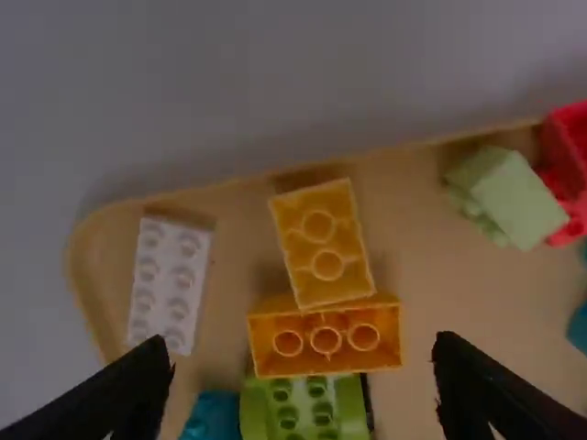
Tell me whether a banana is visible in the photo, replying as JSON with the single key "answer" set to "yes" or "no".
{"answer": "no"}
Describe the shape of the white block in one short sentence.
It is a rectangular block with round studs on top.
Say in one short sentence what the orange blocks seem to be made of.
They seem to be made of plastic.
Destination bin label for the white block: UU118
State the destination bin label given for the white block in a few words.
Bin UU118
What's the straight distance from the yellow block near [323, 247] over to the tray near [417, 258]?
5.2 cm
